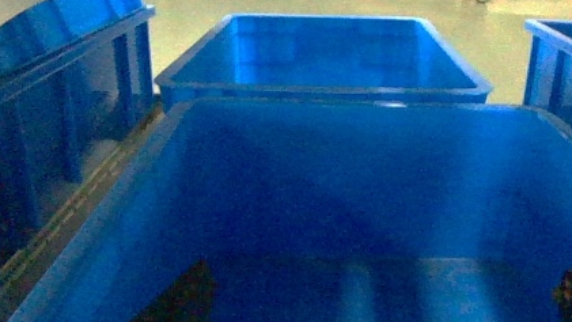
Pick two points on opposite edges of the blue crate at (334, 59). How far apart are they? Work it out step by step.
Real span ≈ 32.1 cm
Opposite edges: (174, 63), (459, 56)
Span in the image = √((459 - 174)² + (63 - 56)²) = 285 px
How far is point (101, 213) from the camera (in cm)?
29.2
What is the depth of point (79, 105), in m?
0.64
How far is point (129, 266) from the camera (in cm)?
30.2
